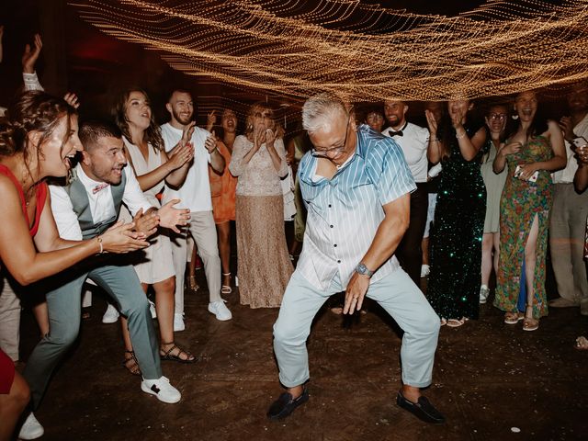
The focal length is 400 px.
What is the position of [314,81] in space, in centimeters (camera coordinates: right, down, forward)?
(56, -377, 1083)

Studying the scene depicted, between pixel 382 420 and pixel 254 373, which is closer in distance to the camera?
pixel 382 420

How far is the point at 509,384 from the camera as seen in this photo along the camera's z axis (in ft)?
9.74

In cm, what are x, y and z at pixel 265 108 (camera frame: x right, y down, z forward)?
(-32, -122, 436)

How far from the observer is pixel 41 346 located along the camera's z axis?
247 cm

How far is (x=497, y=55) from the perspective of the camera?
9211 millimetres

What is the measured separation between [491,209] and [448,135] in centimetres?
111

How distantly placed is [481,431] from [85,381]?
9.43 feet

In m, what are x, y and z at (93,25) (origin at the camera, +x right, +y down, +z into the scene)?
(-4.37, -4.25, 8.69)

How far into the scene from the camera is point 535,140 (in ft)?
12.4

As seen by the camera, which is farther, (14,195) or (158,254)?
(158,254)

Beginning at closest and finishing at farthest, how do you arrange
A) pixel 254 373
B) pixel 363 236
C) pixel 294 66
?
pixel 363 236 → pixel 254 373 → pixel 294 66

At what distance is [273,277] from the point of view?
4551mm

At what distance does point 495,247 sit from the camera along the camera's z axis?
175 inches

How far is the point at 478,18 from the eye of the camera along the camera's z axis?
47.2ft

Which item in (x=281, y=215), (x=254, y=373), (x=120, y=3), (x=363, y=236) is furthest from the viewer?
(x=120, y=3)

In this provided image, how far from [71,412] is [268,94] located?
9.87m

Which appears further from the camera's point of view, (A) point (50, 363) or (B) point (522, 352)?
(B) point (522, 352)

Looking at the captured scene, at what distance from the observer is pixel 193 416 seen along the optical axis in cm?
271

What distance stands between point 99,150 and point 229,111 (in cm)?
333

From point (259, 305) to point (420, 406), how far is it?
231 centimetres

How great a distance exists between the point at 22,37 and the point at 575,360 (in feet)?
29.5

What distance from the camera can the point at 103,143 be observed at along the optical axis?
2559mm
